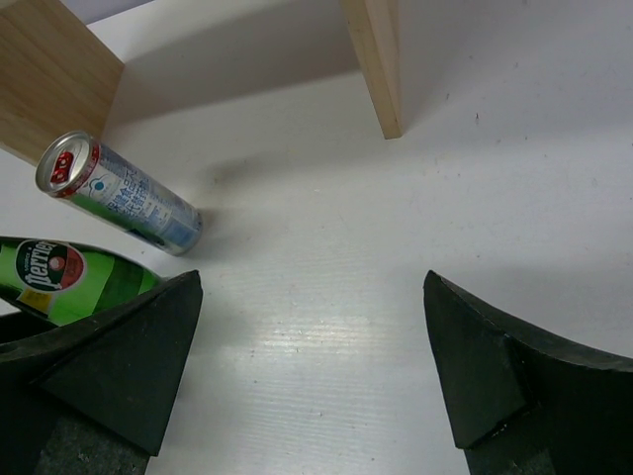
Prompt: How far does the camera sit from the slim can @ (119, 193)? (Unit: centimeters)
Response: 29.2 cm

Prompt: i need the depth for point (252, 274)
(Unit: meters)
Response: 0.342 m

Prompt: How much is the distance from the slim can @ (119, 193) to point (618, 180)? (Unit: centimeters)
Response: 36.2 cm

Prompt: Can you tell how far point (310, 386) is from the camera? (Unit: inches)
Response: 11.4 in

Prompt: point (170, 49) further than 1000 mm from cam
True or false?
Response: false

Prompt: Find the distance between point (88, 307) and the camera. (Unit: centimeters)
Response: 27.9 cm

